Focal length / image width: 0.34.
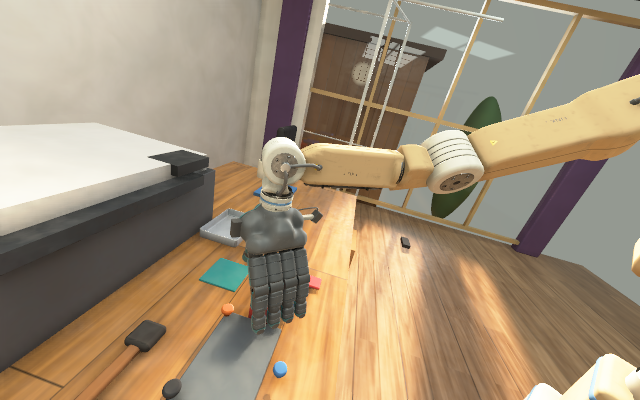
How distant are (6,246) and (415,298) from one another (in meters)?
2.092

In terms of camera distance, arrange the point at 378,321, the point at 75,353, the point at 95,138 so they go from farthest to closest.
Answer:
the point at 378,321, the point at 95,138, the point at 75,353

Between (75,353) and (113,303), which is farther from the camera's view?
(113,303)

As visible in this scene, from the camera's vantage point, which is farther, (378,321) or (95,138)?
(378,321)

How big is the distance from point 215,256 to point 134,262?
0.630 ft

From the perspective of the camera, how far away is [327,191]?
1.427m

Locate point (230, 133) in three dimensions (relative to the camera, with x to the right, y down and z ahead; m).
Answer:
(-1.093, -0.812, 2.875)

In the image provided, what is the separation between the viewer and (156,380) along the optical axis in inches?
15.47

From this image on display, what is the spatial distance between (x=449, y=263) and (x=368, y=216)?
1.078 metres

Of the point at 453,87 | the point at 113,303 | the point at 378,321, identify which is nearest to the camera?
the point at 113,303

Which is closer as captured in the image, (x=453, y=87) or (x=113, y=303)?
(x=113, y=303)

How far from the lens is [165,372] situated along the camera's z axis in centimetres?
40.6

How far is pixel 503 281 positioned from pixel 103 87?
3660 mm

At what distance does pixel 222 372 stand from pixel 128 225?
35.6 cm

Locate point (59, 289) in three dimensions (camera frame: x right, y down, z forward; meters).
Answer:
(-0.448, 0.154, 0.405)

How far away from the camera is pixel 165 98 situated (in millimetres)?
1817

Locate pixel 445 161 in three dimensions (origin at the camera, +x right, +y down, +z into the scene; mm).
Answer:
(228, -70, 428)

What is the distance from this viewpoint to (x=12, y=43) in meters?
0.995

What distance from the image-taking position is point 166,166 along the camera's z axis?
1.931 ft

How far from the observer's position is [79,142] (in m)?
0.591

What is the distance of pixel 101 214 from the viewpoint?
421mm

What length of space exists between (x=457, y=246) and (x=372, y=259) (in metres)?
1.412

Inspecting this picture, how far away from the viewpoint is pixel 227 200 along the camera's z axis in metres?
1.027
